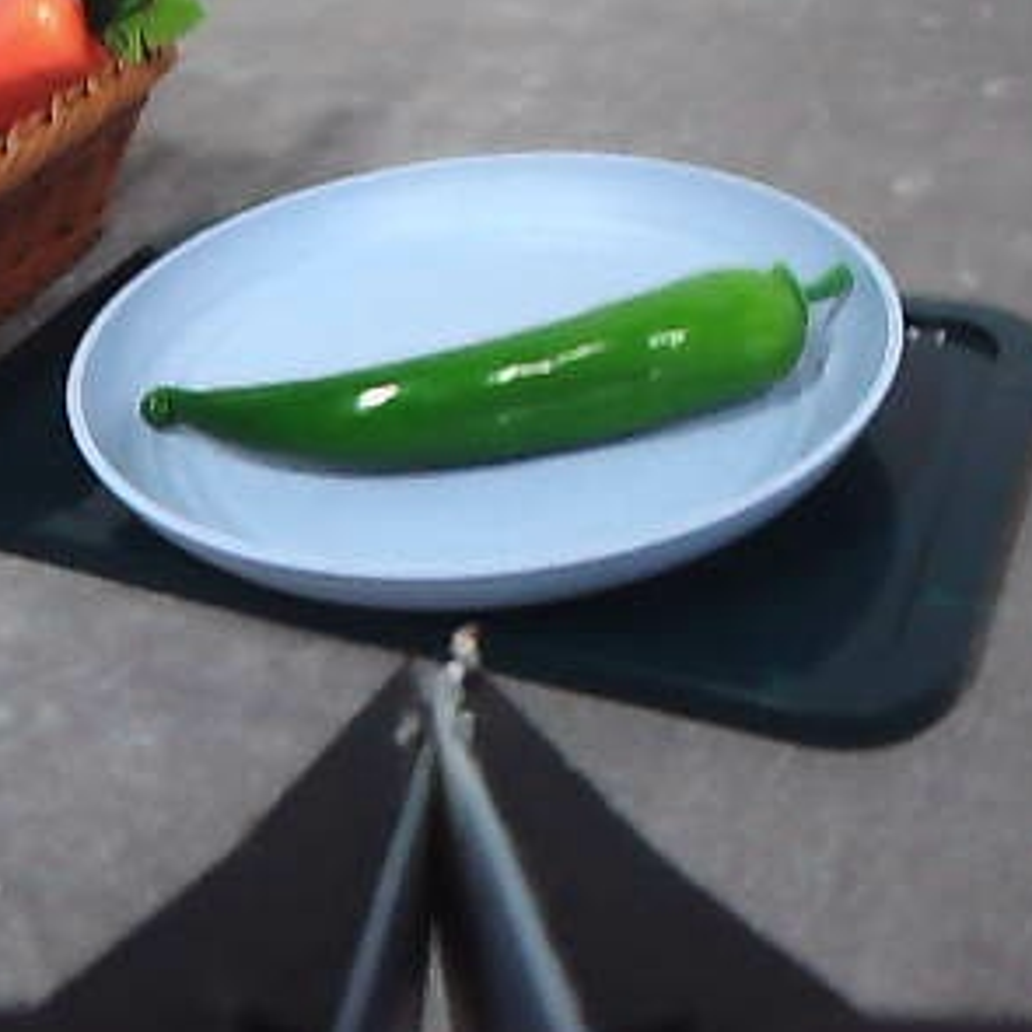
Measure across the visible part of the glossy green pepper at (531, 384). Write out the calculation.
Real size ≈ 13.5 cm
Edge pixels: (244, 444), (809, 326)
Size in pixels = √((809 − 244)² + (444 − 326)²) = 577 px
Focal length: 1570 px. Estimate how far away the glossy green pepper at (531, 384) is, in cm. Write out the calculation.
Distance from the camera = focal length × real size / size in pixels = 1570 × 13.5 / 577 = 36.7 cm
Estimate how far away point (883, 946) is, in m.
0.257
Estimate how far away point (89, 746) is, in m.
0.317
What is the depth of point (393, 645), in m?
0.332
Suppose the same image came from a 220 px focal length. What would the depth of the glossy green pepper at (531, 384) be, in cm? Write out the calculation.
Distance from the camera = focal length × real size / size in pixels = 220 × 13.5 / 577 = 5.1 cm
